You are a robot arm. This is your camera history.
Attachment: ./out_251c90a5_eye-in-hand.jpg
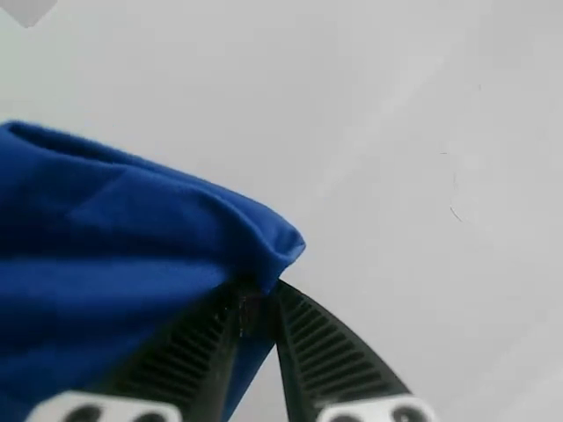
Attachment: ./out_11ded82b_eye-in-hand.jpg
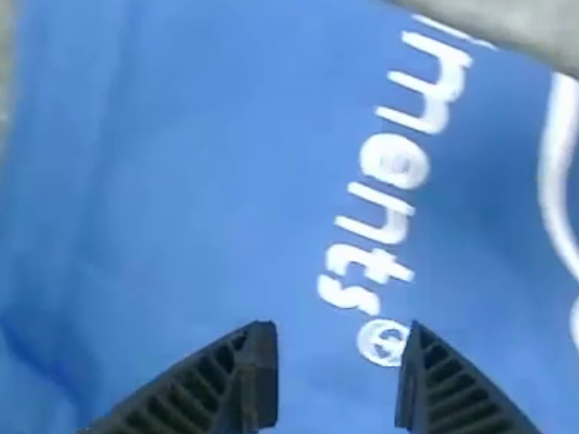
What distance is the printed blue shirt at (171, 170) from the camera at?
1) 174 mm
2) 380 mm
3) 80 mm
1)
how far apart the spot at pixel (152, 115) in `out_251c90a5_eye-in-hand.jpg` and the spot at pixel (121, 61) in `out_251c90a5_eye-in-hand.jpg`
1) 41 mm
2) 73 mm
2)
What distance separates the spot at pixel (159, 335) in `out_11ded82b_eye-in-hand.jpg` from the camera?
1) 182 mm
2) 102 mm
1)
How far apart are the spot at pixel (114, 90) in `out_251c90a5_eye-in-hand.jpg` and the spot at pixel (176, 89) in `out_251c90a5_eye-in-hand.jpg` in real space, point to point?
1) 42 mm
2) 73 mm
2)
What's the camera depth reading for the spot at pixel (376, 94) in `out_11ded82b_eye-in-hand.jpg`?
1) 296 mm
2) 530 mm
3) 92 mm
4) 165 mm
4)
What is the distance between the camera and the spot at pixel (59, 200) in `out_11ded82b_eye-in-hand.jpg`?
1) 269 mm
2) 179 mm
2)
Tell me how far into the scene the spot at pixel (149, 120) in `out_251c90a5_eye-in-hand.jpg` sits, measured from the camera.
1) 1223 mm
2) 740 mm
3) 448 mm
3)
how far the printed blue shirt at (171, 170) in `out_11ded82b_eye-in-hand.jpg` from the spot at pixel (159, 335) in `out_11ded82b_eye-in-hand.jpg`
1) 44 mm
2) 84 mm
1)
